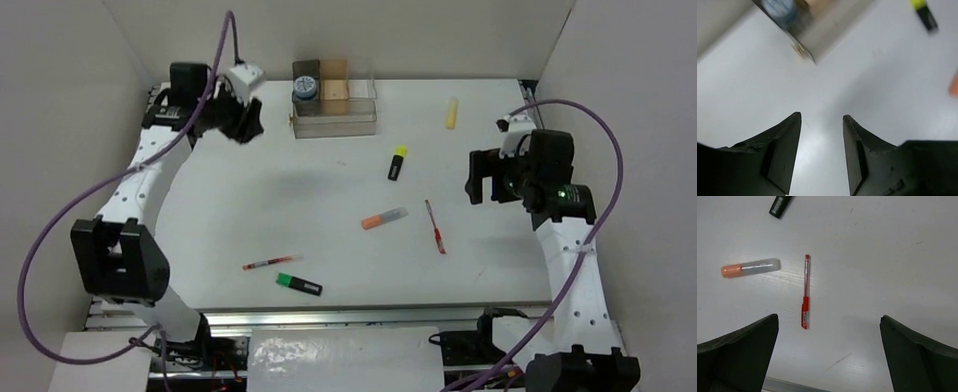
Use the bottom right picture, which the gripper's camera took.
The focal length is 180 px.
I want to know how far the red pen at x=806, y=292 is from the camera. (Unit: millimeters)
around 363 mm
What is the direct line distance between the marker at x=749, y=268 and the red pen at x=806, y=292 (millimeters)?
around 128 mm
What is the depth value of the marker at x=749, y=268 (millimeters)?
around 373 mm
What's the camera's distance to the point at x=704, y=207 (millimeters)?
around 386 mm
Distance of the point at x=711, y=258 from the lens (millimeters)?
around 385 mm
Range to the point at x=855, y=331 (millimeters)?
around 356 mm
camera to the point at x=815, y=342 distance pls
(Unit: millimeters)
around 365 mm
